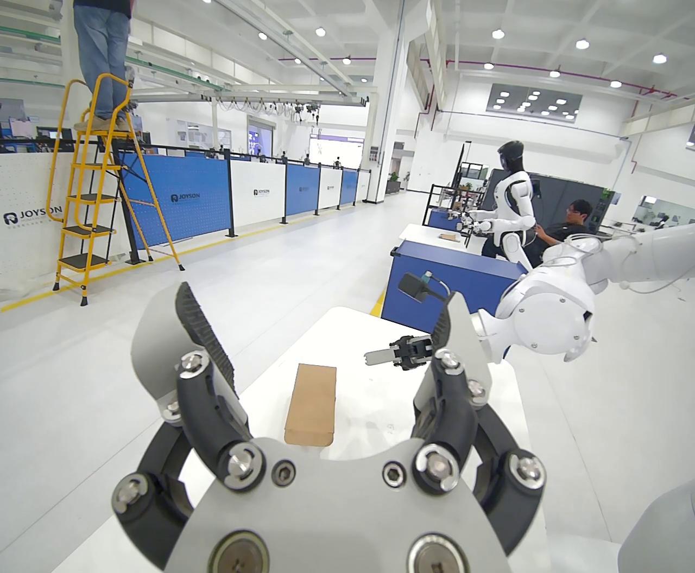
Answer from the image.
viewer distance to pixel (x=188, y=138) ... 5.89 metres
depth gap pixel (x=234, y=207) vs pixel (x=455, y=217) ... 0.91 metres
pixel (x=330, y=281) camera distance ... 2.80 metres
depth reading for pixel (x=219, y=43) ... 5.25 metres
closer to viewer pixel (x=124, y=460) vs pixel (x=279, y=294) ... Pixel (x=124, y=460)
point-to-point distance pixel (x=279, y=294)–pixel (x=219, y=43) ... 6.48 metres
